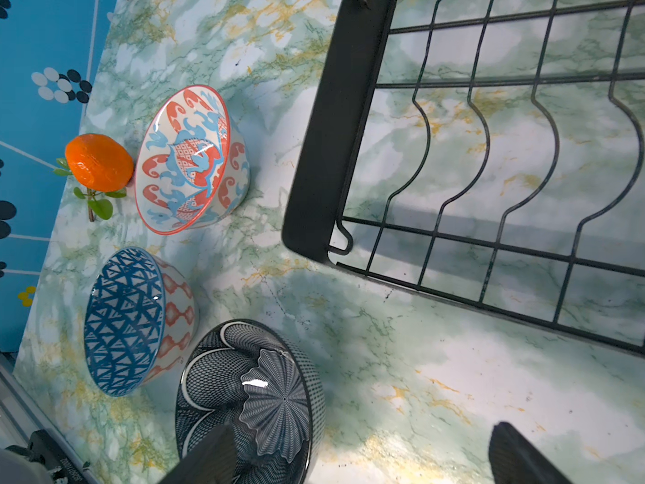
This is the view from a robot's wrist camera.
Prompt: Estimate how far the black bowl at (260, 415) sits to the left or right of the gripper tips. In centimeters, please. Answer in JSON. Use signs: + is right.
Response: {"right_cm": -7.2}

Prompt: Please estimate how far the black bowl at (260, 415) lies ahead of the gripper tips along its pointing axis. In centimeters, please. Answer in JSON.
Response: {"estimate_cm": 9.7}

